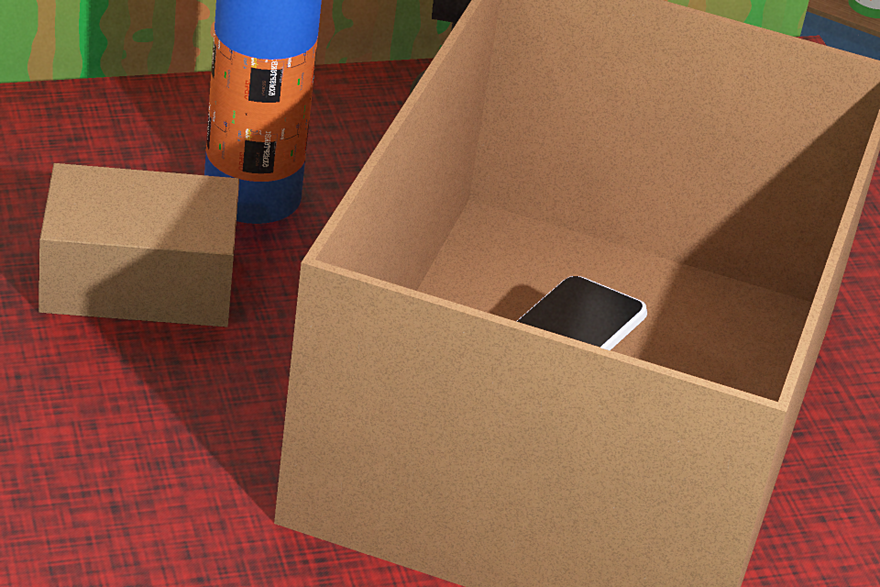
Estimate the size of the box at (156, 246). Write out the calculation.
True size ≈ 13.4 cm
Edge pixels: (40, 237), (232, 252)
Size in the image = sqrt((232 - 40)^2 + (252 - 237)^2) = 193 px
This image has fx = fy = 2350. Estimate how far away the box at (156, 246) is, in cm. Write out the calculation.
Distance from the camera = focal length * true size / size in the image = 2350 * 13.4 / 193 = 163.2 cm
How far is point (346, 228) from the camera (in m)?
1.47
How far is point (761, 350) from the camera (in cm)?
173.7
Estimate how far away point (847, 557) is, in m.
1.58
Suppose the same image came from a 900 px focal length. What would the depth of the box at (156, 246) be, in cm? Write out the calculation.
Distance from the camera = focal length * true size / size in the image = 900 * 13.4 / 193 = 62.5 cm
